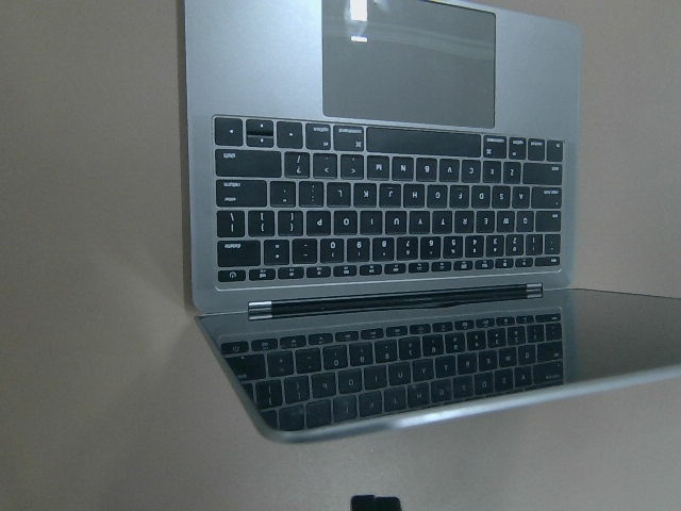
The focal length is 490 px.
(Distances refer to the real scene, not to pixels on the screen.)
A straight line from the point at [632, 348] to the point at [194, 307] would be 23.8 centimeters long.
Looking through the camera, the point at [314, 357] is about 21.0 centimeters away.
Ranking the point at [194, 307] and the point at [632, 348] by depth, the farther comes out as the point at [194, 307].
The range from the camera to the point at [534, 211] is 39.2 centimeters.
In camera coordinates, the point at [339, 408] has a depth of 14.8 centimeters.
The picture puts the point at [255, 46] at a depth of 30.5 centimeters.
